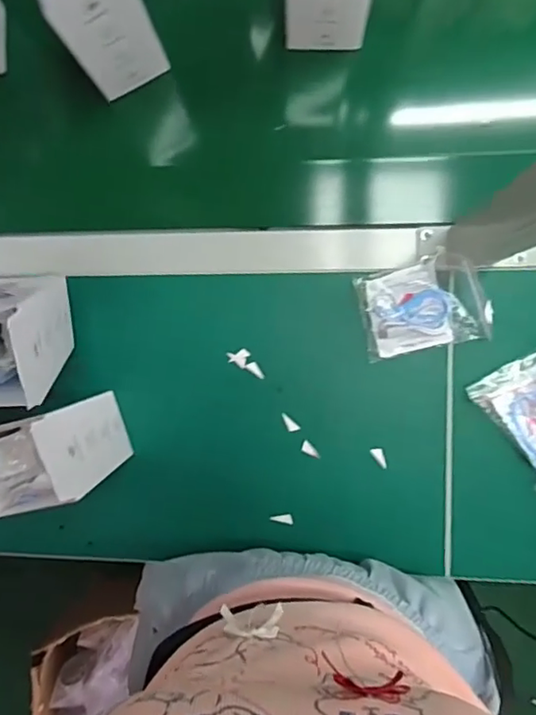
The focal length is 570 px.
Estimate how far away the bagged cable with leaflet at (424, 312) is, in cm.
53.7
